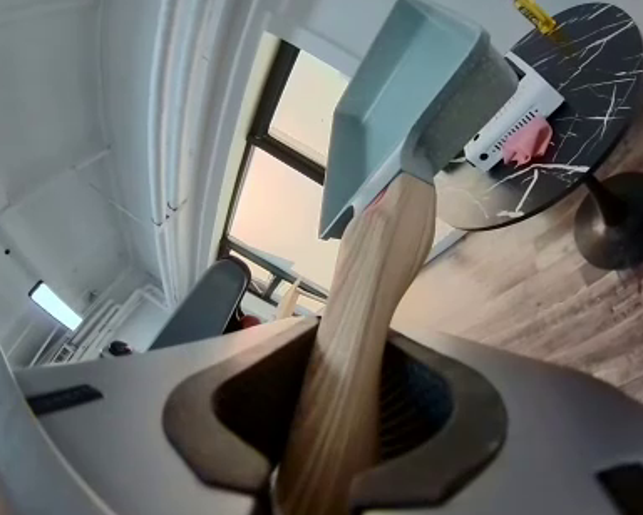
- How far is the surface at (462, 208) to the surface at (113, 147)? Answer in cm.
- Roughly 316.2 centimeters in a straight line.
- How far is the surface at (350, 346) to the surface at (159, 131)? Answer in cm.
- Roughly 163.8 centimeters in a straight line.
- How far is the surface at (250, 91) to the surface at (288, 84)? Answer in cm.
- Roughly 30.4 centimeters in a straight line.
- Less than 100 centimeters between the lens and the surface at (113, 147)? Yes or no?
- No
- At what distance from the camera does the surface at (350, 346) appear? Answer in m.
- Roughly 0.085 meters from the viewpoint.
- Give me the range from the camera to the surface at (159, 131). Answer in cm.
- Looks like 121.3 centimeters.
